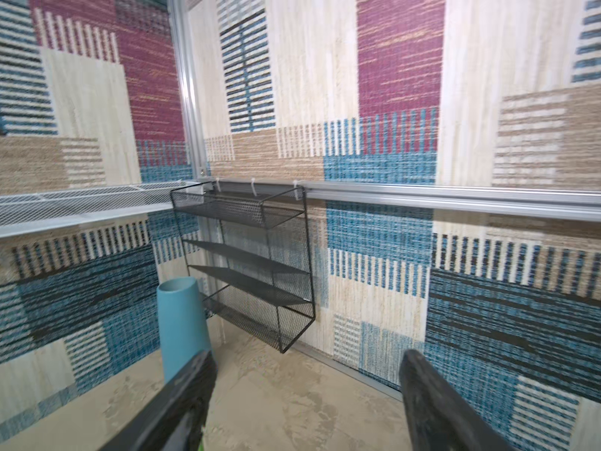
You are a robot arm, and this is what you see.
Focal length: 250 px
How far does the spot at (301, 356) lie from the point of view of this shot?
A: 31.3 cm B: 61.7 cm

B

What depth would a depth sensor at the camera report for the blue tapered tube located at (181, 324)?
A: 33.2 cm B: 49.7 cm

B

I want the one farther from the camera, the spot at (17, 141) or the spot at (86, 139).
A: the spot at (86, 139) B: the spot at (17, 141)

A

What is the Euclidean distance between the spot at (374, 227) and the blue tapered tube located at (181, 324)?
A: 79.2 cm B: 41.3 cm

B

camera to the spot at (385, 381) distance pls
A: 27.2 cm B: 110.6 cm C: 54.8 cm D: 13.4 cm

C

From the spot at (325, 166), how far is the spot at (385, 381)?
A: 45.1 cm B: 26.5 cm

A

